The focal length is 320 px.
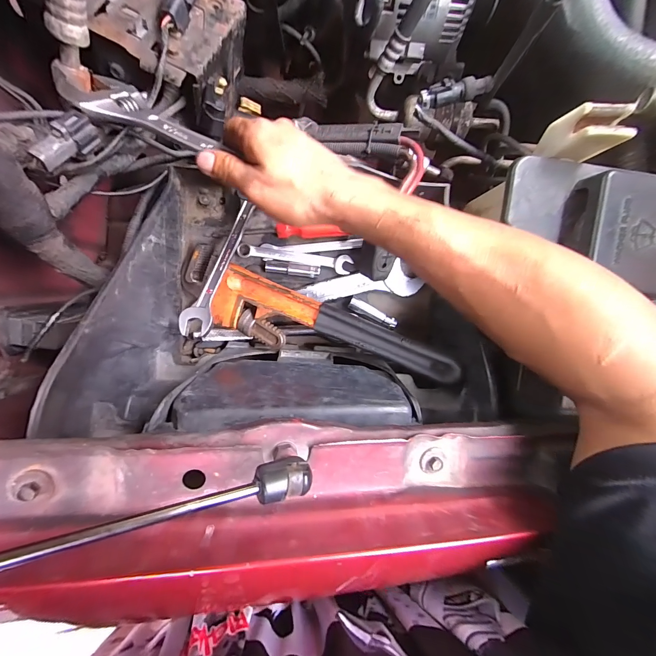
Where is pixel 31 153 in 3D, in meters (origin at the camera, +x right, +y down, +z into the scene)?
(-0.209, -0.123, 0.227)

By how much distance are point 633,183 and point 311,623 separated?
402 millimetres

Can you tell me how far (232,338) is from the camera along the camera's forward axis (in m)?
0.381

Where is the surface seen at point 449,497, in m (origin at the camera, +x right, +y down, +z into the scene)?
(0.081, 0.112, 0.213)

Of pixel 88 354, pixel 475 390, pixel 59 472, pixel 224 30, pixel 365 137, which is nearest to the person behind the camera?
pixel 59 472

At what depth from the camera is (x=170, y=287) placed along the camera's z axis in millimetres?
357

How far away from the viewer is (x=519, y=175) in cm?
28.4

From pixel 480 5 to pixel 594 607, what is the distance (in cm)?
59.9

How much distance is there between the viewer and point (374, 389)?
0.880ft

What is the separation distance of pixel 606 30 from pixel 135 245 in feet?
1.499

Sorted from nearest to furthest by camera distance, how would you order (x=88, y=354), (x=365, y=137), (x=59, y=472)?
1. (x=59, y=472)
2. (x=88, y=354)
3. (x=365, y=137)

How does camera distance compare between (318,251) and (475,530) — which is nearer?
(475,530)

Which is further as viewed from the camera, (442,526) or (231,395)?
(231,395)

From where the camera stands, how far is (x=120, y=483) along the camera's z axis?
17.6 cm

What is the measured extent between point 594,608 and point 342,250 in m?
0.345

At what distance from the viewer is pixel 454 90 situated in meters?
0.359

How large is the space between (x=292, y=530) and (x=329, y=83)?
0.613m

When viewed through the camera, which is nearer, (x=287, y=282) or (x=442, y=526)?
(x=442, y=526)

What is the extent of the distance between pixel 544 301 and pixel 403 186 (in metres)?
0.199

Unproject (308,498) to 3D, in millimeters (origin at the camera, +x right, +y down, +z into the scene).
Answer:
(-12, 104, 197)

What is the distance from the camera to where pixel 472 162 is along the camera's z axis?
46.7 centimetres

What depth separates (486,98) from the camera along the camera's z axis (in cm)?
38.1

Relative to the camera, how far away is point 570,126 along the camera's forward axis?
0.878 ft
